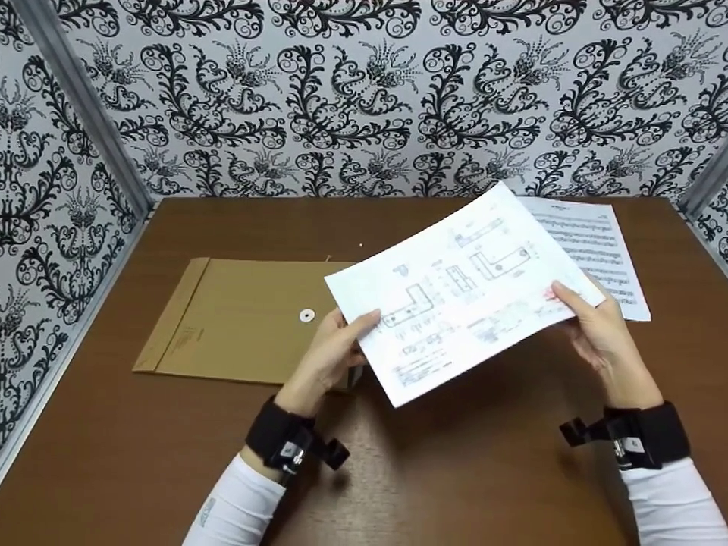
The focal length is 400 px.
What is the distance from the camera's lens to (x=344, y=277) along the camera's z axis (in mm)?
554

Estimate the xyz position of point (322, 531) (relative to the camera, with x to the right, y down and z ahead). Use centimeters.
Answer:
(-4.9, 30.5, 46.9)

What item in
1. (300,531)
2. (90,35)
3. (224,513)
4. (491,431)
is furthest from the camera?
(90,35)

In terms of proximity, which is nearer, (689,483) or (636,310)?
(689,483)

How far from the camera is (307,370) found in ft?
1.487

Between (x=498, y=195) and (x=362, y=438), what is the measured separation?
38.8 centimetres

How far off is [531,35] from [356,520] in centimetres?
71.9

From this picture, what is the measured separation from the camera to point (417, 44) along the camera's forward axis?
0.620 metres

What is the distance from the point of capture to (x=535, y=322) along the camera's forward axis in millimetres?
476

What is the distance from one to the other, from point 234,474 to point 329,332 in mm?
182

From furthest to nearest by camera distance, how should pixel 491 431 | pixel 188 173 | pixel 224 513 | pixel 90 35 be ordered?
pixel 188 173 → pixel 90 35 → pixel 491 431 → pixel 224 513

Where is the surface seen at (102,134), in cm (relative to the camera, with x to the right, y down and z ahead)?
(-50.8, -26.8, 76.1)

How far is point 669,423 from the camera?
1.370 ft

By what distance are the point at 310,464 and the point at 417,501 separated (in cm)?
13.9

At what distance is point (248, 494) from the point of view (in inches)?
16.20

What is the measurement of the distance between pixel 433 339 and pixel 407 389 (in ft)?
0.232

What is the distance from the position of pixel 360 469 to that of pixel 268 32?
0.651 m

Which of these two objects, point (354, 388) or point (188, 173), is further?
point (188, 173)

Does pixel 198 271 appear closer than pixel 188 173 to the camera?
Yes

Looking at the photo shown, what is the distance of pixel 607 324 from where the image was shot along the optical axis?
18.12 inches

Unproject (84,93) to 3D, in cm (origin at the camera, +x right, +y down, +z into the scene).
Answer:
(-50.3, -32.2, 70.1)

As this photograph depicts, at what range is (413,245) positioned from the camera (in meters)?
0.576

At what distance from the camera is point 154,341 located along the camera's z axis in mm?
630
